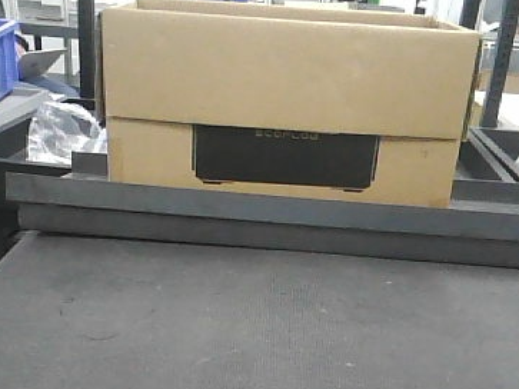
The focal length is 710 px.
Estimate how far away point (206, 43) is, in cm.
87.2
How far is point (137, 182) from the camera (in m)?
0.957
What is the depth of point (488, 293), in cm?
88.8
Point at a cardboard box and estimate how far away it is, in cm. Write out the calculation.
Position in the image: (232, 97)
Edges: (105, 87), (466, 113)
Size in the image = √((466 - 105)² + (113 - 87)²) = 362 px
True size ≈ 46.1 cm
Depth = focal length × true size / size in the image = 710 × 46.1 / 362 = 90.4 cm
